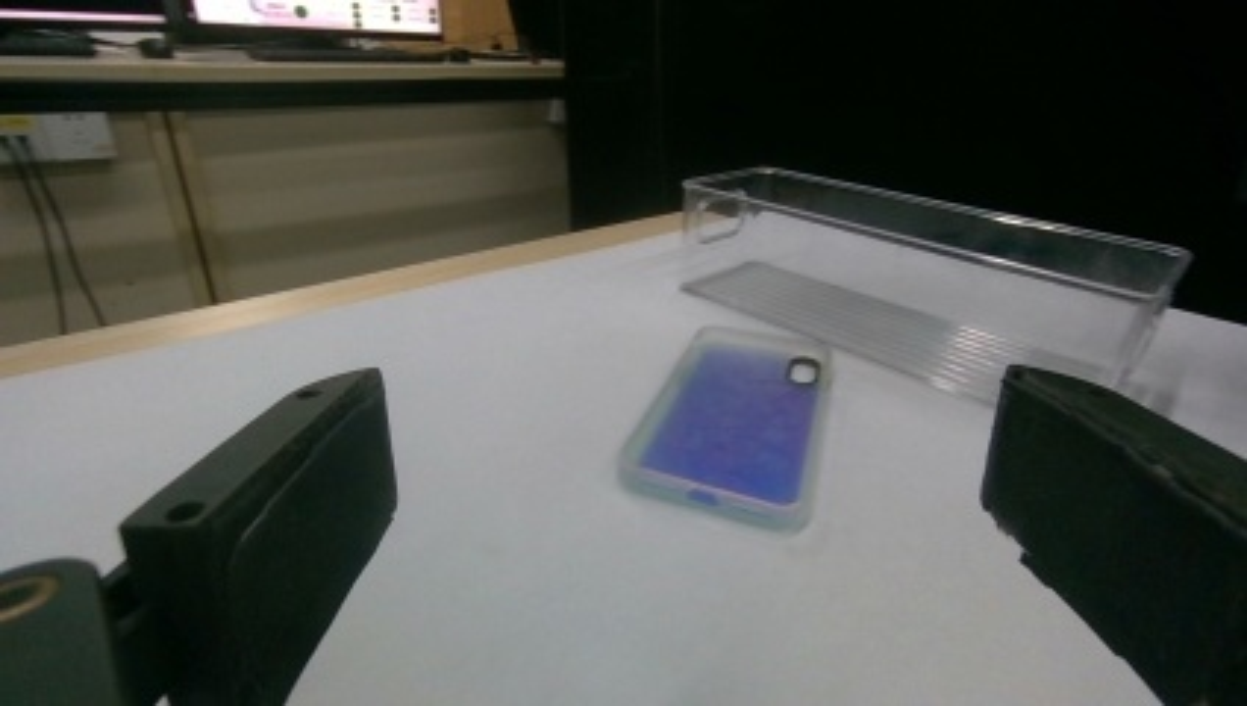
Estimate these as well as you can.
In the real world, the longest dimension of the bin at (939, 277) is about 25 centimeters.
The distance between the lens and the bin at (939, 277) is 32 centimeters.
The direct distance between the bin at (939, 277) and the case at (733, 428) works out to 14 centimeters.
